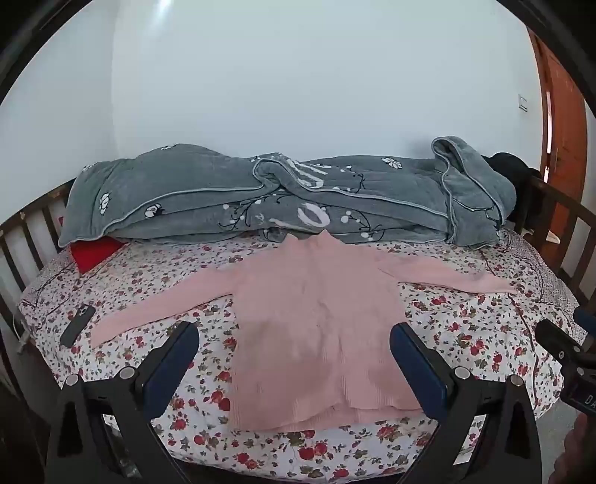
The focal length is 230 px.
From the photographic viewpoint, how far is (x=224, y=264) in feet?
2.047

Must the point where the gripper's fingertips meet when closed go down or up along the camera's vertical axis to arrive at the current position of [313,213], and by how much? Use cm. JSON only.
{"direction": "up", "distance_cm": 16.7}

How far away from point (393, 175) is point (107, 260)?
3.658 feet

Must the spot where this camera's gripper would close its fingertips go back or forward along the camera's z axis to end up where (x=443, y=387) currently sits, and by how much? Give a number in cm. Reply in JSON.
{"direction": "back", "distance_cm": 7.1}

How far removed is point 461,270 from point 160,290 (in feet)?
2.714

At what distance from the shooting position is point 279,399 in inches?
11.16

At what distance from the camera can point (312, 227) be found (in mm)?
668

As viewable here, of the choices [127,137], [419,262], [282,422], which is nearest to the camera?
[282,422]

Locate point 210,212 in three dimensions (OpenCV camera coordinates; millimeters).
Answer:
(-255, -140, 661)

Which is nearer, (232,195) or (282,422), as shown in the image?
(282,422)

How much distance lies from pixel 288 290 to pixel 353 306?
147mm

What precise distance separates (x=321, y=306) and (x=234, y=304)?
0.183 meters

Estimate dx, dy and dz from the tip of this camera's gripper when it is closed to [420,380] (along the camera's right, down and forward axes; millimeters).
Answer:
(54, 17, -54)

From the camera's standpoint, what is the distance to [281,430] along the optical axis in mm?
259

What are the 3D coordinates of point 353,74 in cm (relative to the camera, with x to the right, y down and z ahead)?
(24.1, -75.1, 68.8)

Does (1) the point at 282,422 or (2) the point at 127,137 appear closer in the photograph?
(1) the point at 282,422

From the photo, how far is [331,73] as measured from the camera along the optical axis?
27.42 inches

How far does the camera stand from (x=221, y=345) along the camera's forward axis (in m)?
0.381

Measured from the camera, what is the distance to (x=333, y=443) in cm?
24.3

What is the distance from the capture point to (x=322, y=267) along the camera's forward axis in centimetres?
58.1

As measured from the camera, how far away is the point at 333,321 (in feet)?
1.357

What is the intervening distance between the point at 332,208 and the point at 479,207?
495 millimetres

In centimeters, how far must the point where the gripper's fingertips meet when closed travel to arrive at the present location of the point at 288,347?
26.3

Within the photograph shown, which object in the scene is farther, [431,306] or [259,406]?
[431,306]

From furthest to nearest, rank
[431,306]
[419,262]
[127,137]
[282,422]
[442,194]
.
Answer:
1. [127,137]
2. [442,194]
3. [419,262]
4. [431,306]
5. [282,422]

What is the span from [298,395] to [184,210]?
60.3 centimetres

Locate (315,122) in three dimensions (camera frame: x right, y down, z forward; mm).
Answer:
(86, -557, 818)
